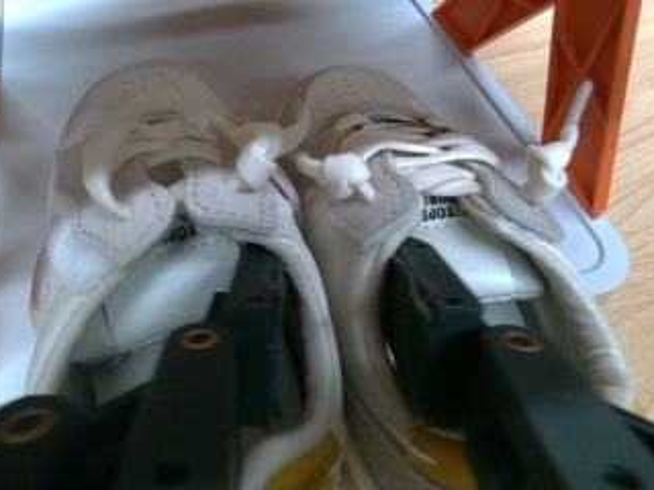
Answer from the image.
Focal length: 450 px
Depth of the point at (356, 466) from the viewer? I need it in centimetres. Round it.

9 centimetres

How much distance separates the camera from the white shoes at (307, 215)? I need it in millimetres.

111 millimetres

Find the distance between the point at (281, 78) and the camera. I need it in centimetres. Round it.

22 centimetres

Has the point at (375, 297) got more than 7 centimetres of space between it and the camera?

yep

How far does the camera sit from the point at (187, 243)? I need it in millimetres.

97 millimetres

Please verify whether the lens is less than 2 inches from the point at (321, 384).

nope

